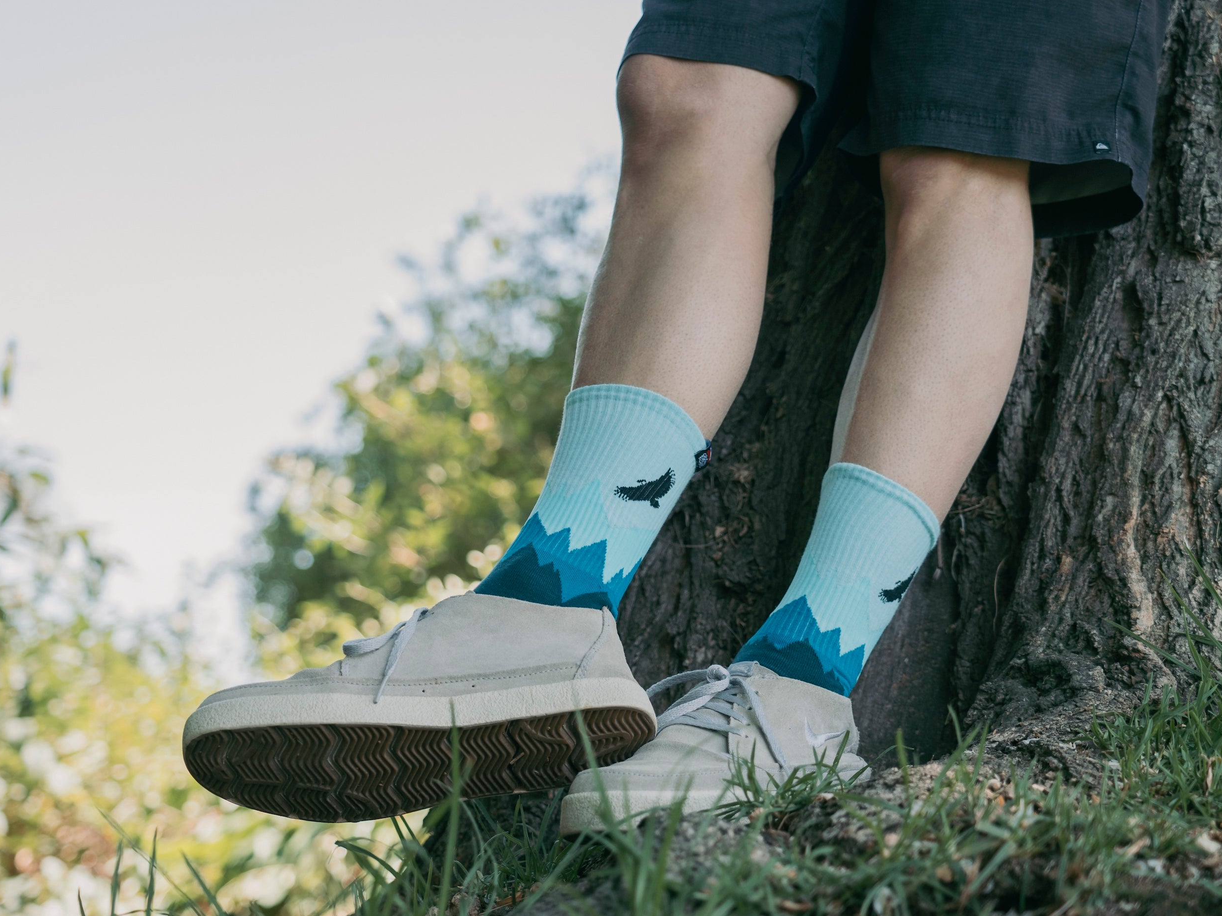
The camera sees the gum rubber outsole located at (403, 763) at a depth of 79.4 cm.
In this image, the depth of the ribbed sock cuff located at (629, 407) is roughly 84.3 cm.
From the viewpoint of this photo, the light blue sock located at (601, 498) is 84.5 cm away.
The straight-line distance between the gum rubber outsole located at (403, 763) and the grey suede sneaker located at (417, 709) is 4.1 cm.
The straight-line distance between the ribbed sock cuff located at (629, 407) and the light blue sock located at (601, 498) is 5.6 cm.
